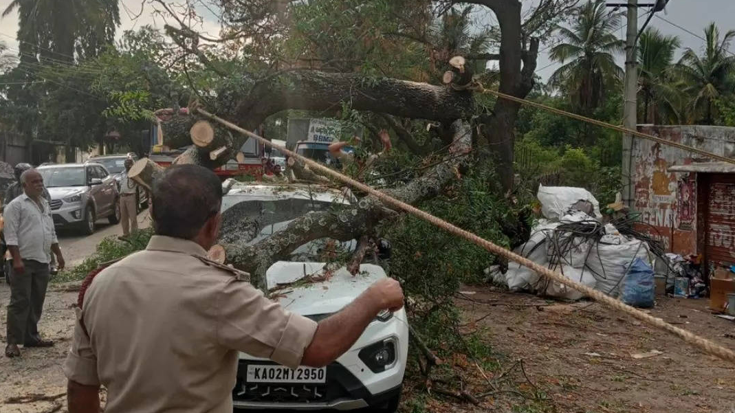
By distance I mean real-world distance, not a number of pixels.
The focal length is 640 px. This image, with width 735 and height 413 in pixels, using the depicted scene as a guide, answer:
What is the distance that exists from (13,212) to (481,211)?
4.87m

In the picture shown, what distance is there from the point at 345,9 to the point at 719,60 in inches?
1286

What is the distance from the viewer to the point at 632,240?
12.3 m

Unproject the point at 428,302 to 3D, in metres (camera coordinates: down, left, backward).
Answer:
(0.95, -0.60, -6.28)

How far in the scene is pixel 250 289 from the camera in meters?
1.92

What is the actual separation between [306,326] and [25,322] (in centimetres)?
588

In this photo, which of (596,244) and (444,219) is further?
(596,244)

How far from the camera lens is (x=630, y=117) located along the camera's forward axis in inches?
547

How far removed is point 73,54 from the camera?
35909mm

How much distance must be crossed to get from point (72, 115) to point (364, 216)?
2937 cm

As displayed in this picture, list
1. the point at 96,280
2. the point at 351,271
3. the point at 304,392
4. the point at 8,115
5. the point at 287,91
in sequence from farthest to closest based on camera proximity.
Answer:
the point at 8,115
the point at 287,91
the point at 351,271
the point at 304,392
the point at 96,280

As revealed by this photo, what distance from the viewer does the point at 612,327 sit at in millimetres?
9652

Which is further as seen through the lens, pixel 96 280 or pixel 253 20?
pixel 253 20

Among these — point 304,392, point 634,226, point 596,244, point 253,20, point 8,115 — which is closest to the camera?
point 304,392

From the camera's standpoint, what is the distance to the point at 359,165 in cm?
621

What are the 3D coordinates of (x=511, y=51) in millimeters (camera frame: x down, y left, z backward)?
(-2827, -2638, -11570)

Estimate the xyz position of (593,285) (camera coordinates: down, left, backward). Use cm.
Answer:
(145, -415, -1170)

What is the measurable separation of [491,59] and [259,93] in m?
6.74

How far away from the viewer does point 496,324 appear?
30.1 feet

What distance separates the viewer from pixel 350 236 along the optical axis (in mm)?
5693

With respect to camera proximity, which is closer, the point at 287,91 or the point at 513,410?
the point at 513,410

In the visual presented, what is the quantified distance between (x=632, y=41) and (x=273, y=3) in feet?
28.5

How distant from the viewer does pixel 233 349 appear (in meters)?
1.92
